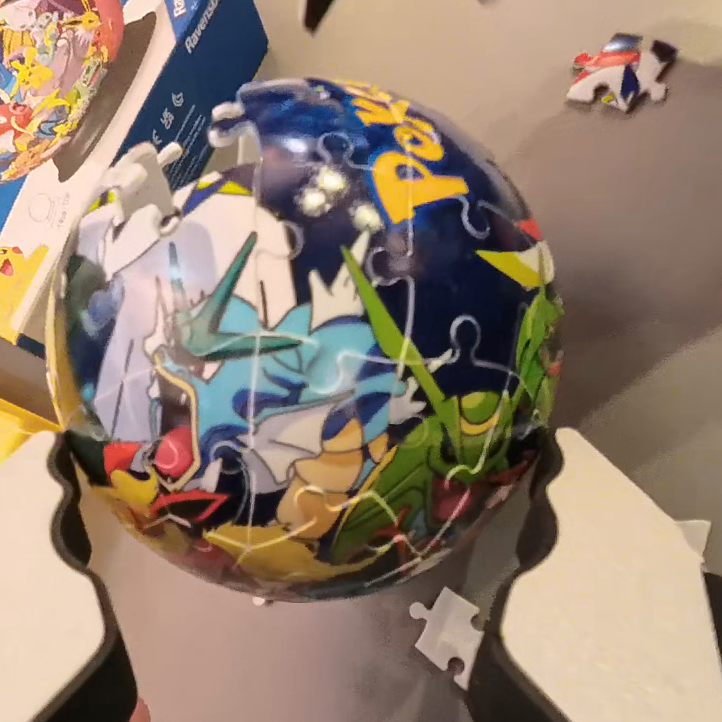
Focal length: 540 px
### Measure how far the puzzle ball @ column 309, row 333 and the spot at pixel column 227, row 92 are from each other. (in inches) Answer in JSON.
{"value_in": 9.3}

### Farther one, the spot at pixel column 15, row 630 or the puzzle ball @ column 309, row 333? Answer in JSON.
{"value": "puzzle ball @ column 309, row 333"}

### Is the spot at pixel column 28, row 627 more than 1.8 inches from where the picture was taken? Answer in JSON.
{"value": true}

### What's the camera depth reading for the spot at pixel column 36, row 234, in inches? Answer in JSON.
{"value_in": 8.9}

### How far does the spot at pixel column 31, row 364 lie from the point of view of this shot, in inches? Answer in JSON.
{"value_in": 10.5}

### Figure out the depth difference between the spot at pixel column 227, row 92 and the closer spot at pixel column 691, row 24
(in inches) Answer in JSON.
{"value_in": 1.5}

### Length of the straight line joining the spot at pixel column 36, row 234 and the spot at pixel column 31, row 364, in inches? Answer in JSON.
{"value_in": 3.0}

